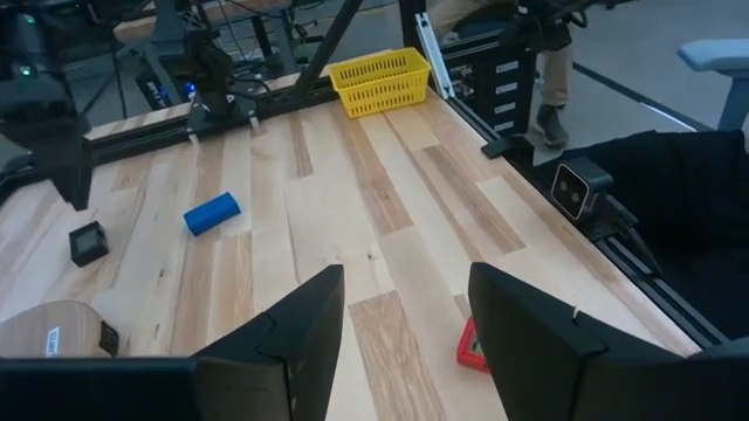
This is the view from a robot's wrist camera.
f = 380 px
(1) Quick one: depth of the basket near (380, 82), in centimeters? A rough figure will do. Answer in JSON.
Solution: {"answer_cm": 59}
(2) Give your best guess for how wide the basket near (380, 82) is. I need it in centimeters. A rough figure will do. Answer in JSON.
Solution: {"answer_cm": 15}
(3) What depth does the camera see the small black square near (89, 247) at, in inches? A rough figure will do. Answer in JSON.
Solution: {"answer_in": 18}
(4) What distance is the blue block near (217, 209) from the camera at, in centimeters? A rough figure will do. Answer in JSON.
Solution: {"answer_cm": 46}
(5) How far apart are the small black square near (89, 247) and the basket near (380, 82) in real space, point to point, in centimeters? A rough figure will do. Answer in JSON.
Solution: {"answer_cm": 45}
